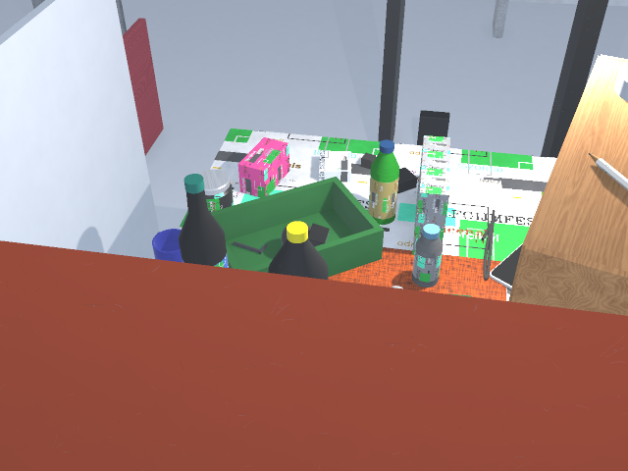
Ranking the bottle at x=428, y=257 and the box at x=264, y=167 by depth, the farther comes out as the box.
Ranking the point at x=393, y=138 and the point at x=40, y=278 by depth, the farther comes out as the point at x=393, y=138.
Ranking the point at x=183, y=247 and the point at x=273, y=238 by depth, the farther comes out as the point at x=273, y=238.
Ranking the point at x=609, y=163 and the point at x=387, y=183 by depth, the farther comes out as the point at x=387, y=183.
